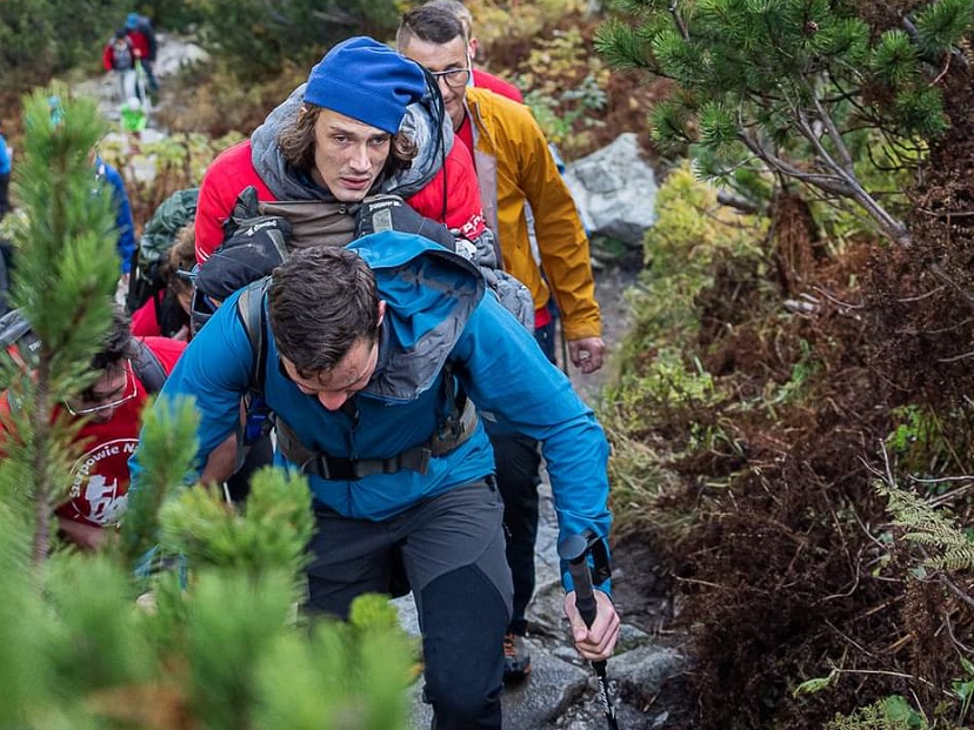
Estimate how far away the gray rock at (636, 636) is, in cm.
475.8
